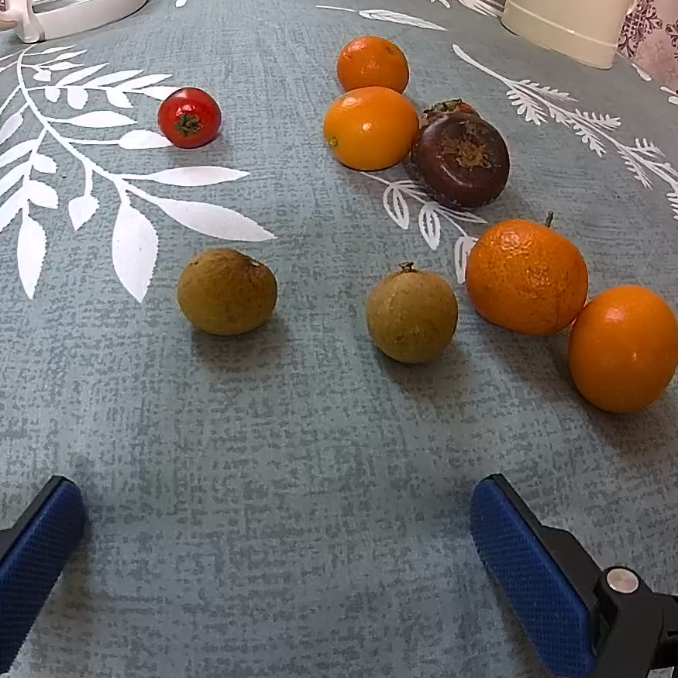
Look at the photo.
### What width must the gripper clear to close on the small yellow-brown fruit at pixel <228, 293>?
About 27 mm

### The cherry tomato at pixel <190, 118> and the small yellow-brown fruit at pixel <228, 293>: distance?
About 107 mm

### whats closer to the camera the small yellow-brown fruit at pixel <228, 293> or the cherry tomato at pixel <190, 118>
The small yellow-brown fruit

